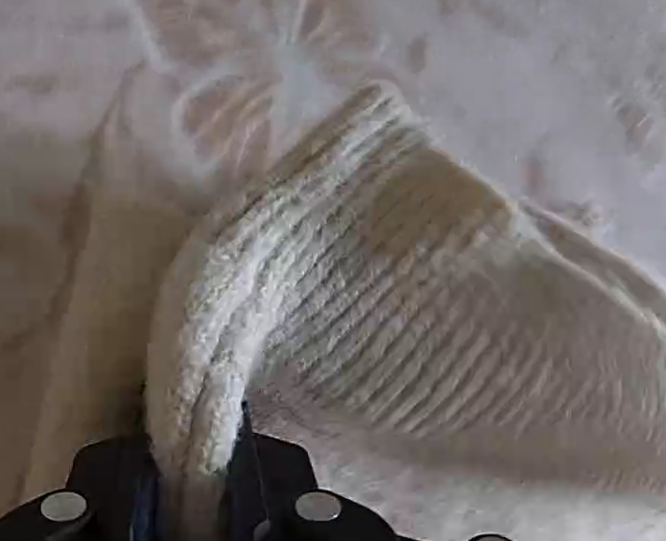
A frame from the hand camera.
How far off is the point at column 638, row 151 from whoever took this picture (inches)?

Depth: 11.7 inches.

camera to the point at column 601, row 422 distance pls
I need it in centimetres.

16.5 centimetres, roughly.

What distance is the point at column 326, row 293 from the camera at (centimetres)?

That's 12.7 centimetres.

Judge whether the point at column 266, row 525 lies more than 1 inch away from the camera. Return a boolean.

True

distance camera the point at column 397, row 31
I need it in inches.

9.6 inches, roughly.

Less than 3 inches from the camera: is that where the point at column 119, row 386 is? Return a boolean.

False

